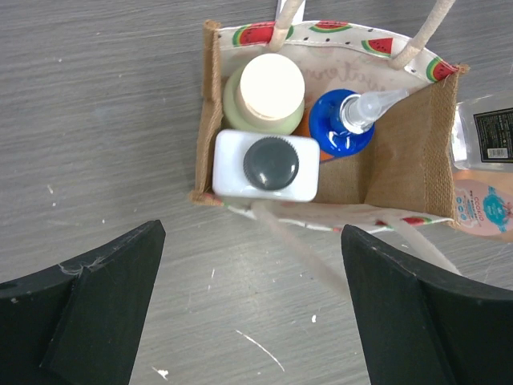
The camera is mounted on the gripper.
Operator: How far is the bag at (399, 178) from the end of the gripper fingers in cm? Leave out the unit.
Robot: 22.0
